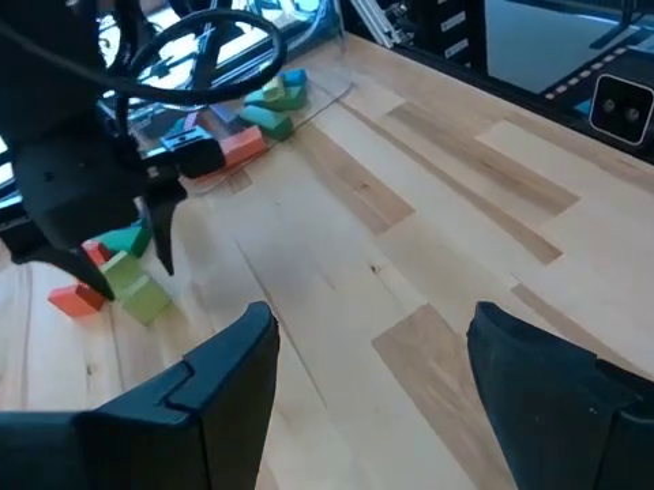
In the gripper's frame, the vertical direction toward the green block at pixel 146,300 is down.
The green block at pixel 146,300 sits 34.5 cm from the camera.
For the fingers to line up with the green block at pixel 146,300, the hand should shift 15.6 cm to the left.
